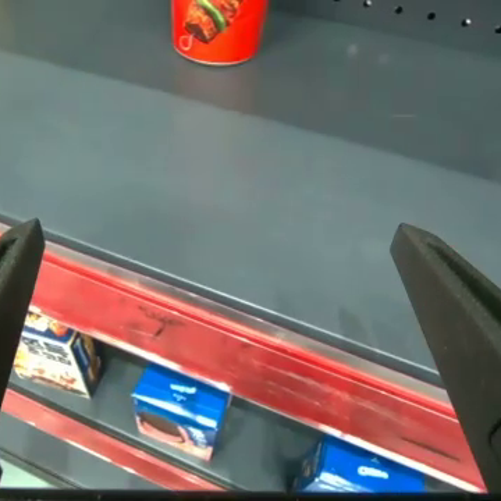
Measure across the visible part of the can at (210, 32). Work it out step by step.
True span ~ 7.0 cm
Edge pixels: (173, 32), (260, 32)
Span in pixels = 260 - 173 = 87 px
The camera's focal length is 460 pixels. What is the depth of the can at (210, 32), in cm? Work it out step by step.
Distance = focal length * true span / span in pixels = 460 * 7.0 / 87 = 37.0 cm
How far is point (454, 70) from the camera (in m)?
0.396
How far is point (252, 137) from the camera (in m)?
0.334
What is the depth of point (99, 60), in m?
0.364
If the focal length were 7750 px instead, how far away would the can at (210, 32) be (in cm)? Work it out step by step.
Distance = focal length * true span / span in pixels = 7750 * 7.0 / 87 = 623.6 cm
